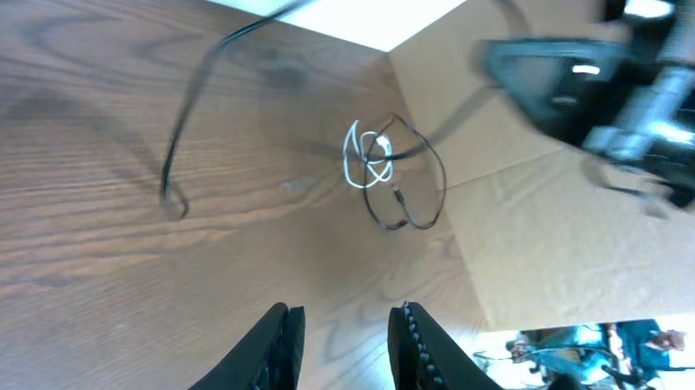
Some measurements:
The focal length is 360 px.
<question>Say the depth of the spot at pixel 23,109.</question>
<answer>333 mm</answer>
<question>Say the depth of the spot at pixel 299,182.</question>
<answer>585 mm</answer>
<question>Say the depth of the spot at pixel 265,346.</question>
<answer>70 mm</answer>
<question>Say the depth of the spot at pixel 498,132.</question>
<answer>874 mm</answer>
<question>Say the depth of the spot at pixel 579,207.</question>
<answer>799 mm</answer>
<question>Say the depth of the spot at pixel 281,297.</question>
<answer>491 mm</answer>
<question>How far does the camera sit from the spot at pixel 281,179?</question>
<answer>556 mm</answer>
